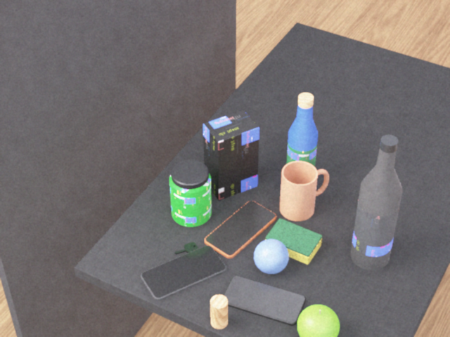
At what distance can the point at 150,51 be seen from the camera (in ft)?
6.66

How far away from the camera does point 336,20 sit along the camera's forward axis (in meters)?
3.78

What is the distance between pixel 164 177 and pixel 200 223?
168mm

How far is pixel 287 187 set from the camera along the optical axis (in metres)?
1.69

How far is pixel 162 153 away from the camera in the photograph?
227.1 centimetres

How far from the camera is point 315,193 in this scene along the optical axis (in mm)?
1719

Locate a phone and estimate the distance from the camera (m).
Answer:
(240, 229), 1.714 m

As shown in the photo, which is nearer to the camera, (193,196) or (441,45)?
(193,196)

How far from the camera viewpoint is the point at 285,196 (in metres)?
1.71

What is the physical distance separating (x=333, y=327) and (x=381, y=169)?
0.29 metres

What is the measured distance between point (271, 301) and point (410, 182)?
45.5 centimetres

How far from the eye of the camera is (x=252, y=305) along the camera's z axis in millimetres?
1573

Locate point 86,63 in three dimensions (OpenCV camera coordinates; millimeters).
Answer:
(-294, -224, 1803)

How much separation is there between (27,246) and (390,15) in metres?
2.45

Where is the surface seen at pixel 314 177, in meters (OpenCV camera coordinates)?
(0.182, 0.019, 1.718)

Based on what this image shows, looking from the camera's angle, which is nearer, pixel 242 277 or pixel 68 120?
pixel 242 277

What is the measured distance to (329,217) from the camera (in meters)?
1.75

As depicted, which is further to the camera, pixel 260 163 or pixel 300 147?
pixel 260 163
